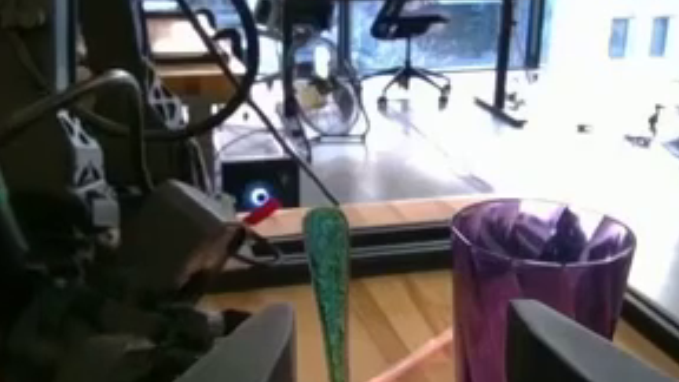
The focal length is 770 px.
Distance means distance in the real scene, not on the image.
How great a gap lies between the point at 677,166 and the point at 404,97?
1627mm

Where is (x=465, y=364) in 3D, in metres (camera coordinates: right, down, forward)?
(0.065, 0.088, 0.388)

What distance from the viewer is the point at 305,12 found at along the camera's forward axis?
152.15 inches

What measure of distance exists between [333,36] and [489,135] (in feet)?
3.346

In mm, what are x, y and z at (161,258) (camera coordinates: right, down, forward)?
(-73, 28, 317)

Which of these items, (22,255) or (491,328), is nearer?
(22,255)

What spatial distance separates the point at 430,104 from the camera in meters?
4.729

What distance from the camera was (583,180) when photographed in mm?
3591

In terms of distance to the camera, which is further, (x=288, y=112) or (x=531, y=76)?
(x=531, y=76)

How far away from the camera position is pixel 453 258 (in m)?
0.381

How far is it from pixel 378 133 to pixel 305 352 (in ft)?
12.287

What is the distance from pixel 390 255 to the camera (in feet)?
2.265

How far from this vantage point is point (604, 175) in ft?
12.056

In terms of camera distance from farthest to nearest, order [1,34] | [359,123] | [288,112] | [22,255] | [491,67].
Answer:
[491,67]
[359,123]
[288,112]
[1,34]
[22,255]

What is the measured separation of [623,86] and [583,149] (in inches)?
34.31

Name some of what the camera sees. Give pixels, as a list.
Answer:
- thin greenish handle (328, 303)

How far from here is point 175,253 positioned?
1.037 feet

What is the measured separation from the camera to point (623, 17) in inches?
190.61
